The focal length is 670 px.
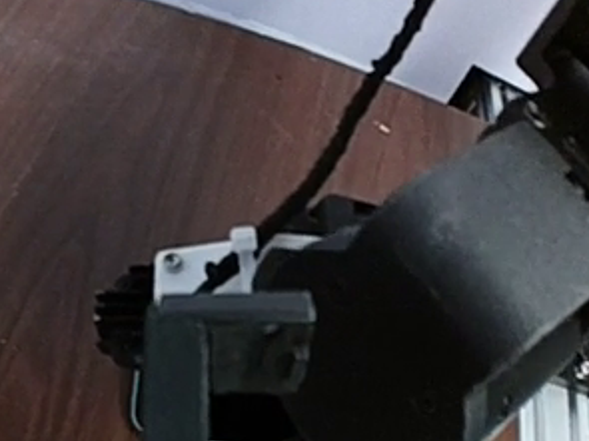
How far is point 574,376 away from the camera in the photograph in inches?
16.04

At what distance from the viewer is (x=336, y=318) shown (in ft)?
0.43

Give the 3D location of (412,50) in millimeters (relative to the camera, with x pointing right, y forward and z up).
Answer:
(108, 599, 156)

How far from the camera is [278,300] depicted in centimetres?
10.1

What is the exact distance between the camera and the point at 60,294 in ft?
1.09

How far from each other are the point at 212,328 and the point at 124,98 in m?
0.37

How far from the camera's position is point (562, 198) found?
5.10 inches

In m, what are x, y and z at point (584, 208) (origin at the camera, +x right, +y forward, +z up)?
(0.060, 0.131, 0.004)

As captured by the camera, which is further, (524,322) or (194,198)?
(194,198)

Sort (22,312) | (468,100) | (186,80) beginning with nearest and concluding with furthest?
(22,312)
(186,80)
(468,100)

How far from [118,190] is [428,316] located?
303 mm

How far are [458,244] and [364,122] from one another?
0.40 metres

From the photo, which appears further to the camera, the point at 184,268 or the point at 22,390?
the point at 22,390

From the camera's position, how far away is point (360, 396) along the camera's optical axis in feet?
0.44

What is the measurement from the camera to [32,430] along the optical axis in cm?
28.1

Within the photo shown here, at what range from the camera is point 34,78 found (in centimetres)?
42.7

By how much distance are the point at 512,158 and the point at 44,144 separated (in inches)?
12.92

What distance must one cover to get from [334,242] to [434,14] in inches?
19.19

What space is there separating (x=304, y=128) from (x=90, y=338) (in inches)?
8.97

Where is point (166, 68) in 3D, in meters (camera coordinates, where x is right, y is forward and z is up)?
(-0.090, 0.474, 0.111)

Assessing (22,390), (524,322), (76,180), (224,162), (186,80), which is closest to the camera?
(524,322)

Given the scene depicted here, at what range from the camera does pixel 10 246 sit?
1.114 feet

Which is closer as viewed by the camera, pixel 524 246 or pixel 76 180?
pixel 524 246
